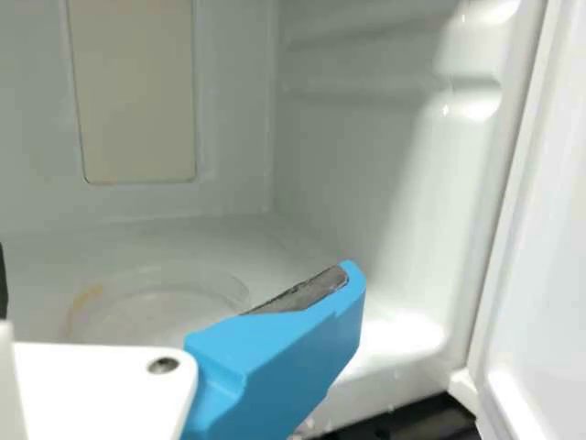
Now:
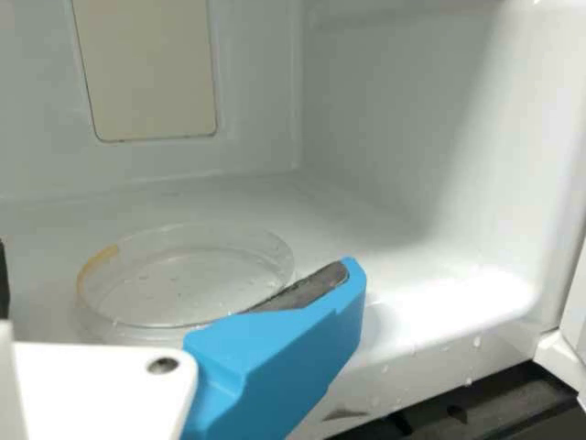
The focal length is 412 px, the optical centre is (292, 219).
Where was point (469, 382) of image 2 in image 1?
[391, 409]
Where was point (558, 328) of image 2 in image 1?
[466, 365]
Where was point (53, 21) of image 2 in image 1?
[53, 79]
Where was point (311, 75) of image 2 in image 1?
[281, 133]
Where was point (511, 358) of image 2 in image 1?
[428, 389]
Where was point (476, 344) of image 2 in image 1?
[396, 376]
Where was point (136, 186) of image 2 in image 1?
[118, 224]
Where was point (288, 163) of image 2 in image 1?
[259, 207]
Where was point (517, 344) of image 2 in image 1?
[434, 377]
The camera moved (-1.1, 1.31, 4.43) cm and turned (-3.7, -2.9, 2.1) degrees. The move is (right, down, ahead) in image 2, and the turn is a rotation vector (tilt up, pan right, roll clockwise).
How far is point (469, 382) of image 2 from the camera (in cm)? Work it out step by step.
In image 1: (391, 409)
Lens distortion: small
With the camera's turn undone = (391, 409) rotated by (3.7, 2.9, -2.1) degrees = (417, 376)
Shift in x = 417 - 469 = -52 px
Pixels from centre = 417 - 292 = 125 px
Depth = (focal length * move right - pixels from centre * move ahead) / shift = (412 * (-1.1) - 125 * 4.43) / (-52) = (-453.2 - 553.75) / (-52) = -1006.95 / (-52) = 19.4 cm
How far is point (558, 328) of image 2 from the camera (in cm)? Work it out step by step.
In image 1: (466, 365)
Lens distortion: small
With the camera's turn undone = (466, 365) rotated by (3.7, 2.9, -2.1) degrees = (492, 332)
Shift in x = 492 - 558 = -66 px
Pixels from centre = 492 - 292 = 200 px
Depth = (focal length * move right - pixels from centre * move ahead) / shift = (412 * (-1.1) - 200 * 4.43) / (-66) = (-453.2 - 886) / (-66) = -1339.2 / (-66) = 20.3 cm
